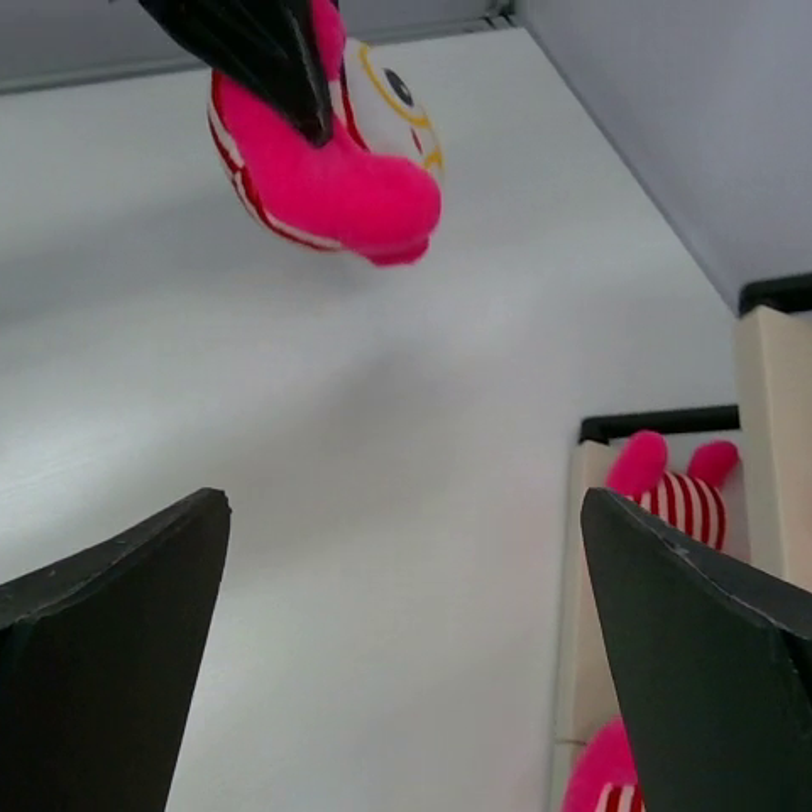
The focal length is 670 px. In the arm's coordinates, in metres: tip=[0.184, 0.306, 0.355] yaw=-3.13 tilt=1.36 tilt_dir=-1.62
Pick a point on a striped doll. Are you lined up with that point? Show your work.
Striped doll: pixel (685, 499)
Going straight down, the gripper lands at: (269, 668)
Gap right in the image ≈ 0.272 m
Gap up in the image ≈ 0.110 m
Image right, in the arm's axes = (cos(yaw), sin(yaw)) = (cos(-3.13), sin(-3.13)) = (-1.000, -0.012)
Image up, in the arm's axes = (-sin(yaw), cos(yaw)) = (0.012, -1.000)
Move = gap right × image right + gap up × image up = 0.272 × (-1.000, -0.012) + 0.110 × (0.012, -1.000) = (-0.271, -0.113) m
Goal = tip + move = (0.184, 0.306) + (-0.271, -0.113) = (-0.087, 0.193) m
Distance to move = √((-0.271)² + (-0.113)²) = 0.294 m
Lined up (within 0.02 m)? 0.294 ≥ 0.02, so no
